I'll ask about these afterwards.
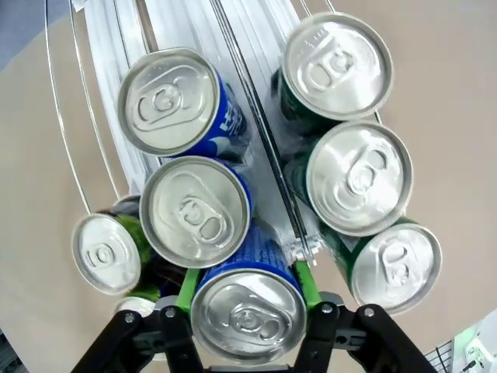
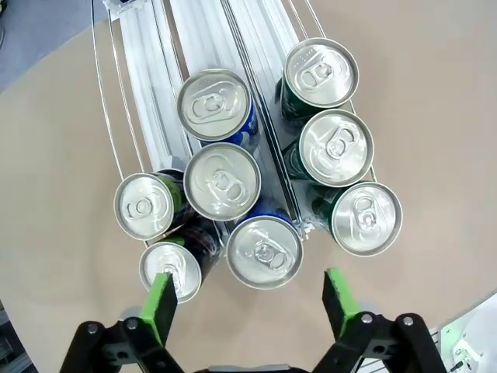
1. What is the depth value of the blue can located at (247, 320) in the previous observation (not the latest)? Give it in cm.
11 cm
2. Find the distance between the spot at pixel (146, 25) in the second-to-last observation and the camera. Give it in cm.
24 cm
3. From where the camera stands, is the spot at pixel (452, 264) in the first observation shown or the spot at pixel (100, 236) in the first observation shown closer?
the spot at pixel (100, 236) in the first observation shown
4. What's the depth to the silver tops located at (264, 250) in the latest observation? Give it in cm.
18 cm
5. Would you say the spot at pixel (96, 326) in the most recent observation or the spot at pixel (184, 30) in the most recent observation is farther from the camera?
the spot at pixel (184, 30) in the most recent observation
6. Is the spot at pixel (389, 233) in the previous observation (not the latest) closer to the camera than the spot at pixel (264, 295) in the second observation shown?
yep
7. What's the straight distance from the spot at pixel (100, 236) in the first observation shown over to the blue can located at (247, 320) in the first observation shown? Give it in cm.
10 cm
